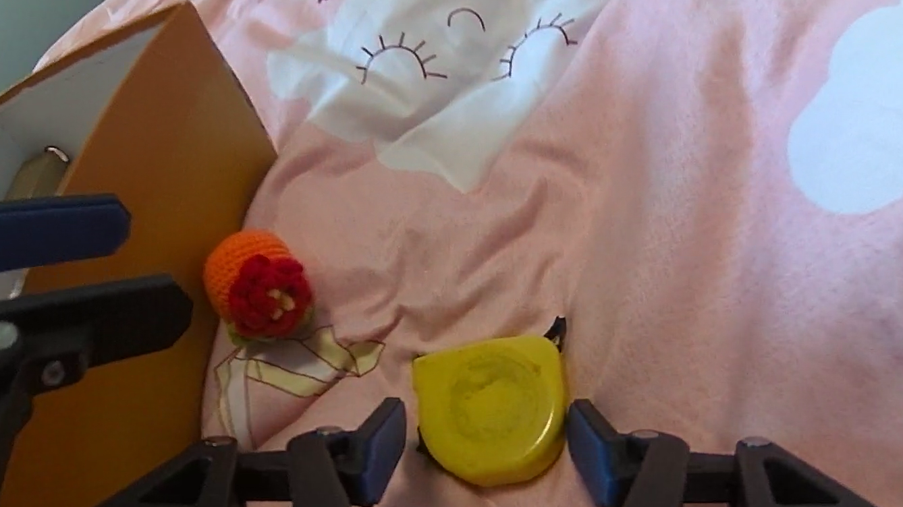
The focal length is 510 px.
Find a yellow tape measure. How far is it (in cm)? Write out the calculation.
Pixel: (494, 415)
Endpoints: (483, 340), (504, 485)
Size in the image = sqrt((504 - 483)^2 + (485 - 340)^2) = 147 px
Physical size: about 4.5 cm
Depth = focal length * physical size / size in the image = 510 * 4.5 / 147 = 15.6 cm
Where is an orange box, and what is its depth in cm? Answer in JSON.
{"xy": [160, 105], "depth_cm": 16.5}
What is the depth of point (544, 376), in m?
0.15
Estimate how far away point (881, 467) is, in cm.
9.2
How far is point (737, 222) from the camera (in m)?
0.15
